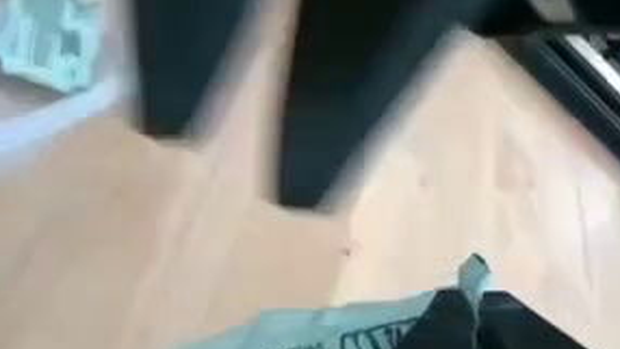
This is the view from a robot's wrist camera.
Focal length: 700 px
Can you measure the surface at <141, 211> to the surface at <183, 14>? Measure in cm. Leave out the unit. 16.1
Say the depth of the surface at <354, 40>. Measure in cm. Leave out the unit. 11.7
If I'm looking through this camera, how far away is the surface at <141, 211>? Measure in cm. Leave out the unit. 24.4
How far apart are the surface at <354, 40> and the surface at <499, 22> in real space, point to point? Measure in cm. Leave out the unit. 9.0
